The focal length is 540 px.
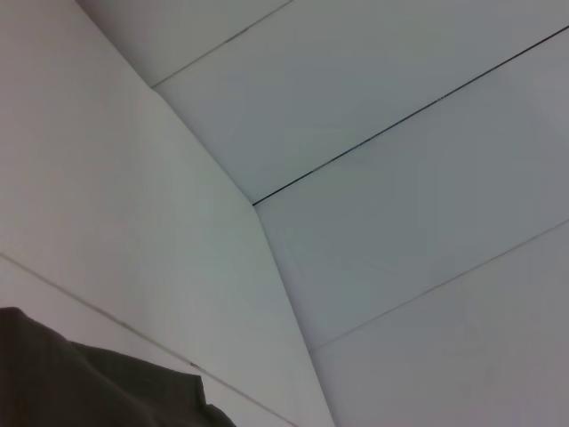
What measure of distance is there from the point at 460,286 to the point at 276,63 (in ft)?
1.719

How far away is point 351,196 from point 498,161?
293mm

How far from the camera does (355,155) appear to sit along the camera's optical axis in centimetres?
119.9

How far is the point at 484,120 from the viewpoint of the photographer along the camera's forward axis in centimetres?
109.7

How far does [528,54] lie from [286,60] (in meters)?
0.507

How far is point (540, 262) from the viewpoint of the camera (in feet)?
3.038

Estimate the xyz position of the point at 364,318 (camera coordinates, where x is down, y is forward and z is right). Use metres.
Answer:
(0.191, 1.017, 0.161)

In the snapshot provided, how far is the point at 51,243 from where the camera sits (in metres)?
0.425

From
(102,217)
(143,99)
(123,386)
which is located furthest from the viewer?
(143,99)

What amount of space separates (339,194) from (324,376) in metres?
0.388

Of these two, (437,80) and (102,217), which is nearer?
(102,217)

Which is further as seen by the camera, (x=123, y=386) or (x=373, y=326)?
(x=373, y=326)

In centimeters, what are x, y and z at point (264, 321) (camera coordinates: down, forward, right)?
(16.5, 85.3, -2.2)

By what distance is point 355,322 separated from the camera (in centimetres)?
102.3

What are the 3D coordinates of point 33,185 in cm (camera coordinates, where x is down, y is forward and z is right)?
(-2.6, 44.5, -19.9)

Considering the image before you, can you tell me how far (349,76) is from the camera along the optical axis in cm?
107.0

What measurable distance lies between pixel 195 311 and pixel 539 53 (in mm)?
905

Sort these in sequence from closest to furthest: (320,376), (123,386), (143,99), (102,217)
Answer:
(123,386)
(102,217)
(143,99)
(320,376)

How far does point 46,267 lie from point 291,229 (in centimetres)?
80.6

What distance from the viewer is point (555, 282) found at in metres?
0.901

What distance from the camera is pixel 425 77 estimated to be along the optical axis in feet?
3.682

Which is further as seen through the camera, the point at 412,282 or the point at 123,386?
the point at 412,282

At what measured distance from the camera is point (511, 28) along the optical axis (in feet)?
3.591
